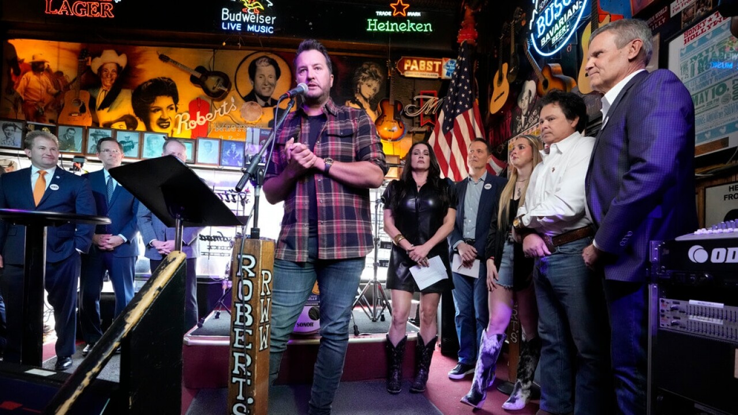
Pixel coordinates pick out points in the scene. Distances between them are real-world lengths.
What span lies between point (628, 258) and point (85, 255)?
4382mm

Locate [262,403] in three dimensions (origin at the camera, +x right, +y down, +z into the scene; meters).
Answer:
(-0.42, 0.78, 1.67)

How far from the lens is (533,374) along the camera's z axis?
268cm

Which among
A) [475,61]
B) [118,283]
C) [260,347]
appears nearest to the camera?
[260,347]

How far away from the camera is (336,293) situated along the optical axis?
76.7 inches

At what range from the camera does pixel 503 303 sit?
275 centimetres

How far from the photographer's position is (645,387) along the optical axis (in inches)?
60.7

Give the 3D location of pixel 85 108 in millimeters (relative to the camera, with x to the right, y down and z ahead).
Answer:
(-4702, -1650, 6977)

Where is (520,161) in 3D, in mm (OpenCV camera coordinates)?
(1042, -320, 2895)

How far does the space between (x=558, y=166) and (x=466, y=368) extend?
2.01m

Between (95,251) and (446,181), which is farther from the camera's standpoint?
(95,251)

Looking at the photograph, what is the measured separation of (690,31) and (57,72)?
847cm

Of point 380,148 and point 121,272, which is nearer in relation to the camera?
point 380,148

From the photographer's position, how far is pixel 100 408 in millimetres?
1096

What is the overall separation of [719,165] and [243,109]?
665 centimetres

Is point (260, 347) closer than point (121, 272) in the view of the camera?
Yes

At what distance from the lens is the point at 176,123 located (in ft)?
23.2

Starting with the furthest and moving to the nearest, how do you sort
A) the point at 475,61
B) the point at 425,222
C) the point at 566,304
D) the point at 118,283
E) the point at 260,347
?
1. the point at 475,61
2. the point at 118,283
3. the point at 425,222
4. the point at 566,304
5. the point at 260,347

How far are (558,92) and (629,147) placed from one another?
2.63ft

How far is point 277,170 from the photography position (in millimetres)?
2152

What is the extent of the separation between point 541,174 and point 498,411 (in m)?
1.49

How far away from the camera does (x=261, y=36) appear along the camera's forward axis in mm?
6684

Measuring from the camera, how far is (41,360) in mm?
2174
